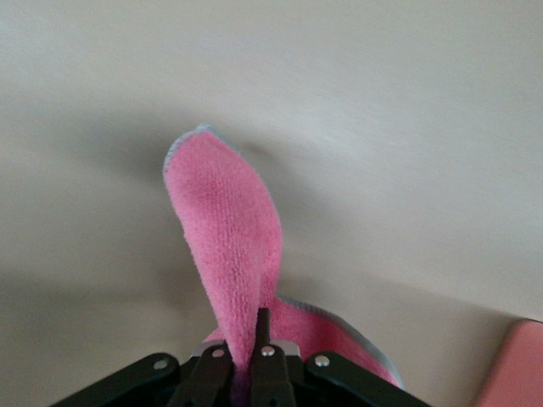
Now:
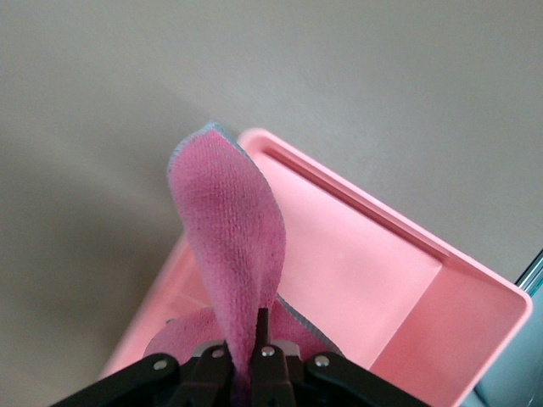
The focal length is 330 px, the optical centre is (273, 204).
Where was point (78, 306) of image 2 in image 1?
out of view
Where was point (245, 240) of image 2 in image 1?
moved
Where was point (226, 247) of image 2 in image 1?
moved
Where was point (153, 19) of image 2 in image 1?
[365, 206]
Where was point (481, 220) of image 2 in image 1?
out of view
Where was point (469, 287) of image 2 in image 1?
out of view
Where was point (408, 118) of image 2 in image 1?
out of view
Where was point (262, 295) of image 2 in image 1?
moved
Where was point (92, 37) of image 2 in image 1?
[293, 247]
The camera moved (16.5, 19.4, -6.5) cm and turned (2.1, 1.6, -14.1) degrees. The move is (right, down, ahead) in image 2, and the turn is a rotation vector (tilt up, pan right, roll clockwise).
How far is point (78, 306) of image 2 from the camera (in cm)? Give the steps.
Match in image 1: out of view, so can't triangulate
Estimated depth: about 33.6 cm
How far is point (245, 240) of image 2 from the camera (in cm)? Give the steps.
Match in image 1: it moved, so can't triangulate
Estimated depth: about 13.6 cm
